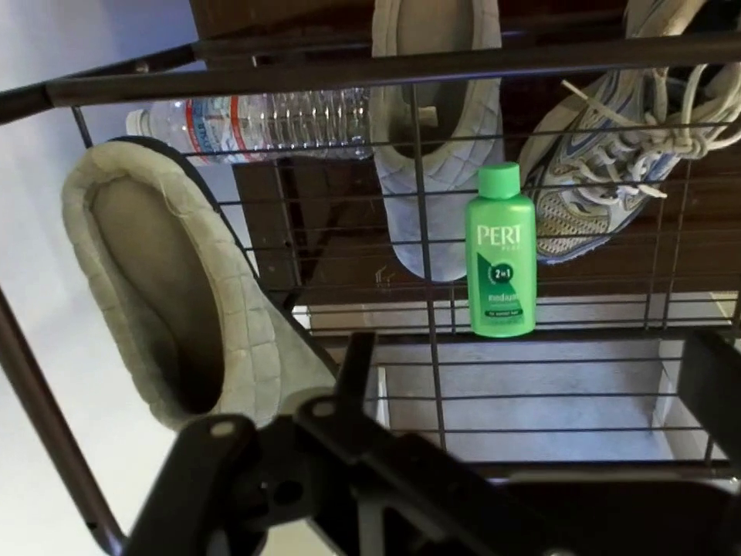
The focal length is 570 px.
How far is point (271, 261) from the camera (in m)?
0.708
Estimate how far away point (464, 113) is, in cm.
39.8
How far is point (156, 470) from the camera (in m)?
0.928
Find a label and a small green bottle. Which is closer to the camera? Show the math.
Label: pixel (211, 113), depth: about 41.9 cm
Small green bottle: pixel (502, 280), depth: about 31.4 cm
Depths: 31.4 < 41.9
Answer: small green bottle
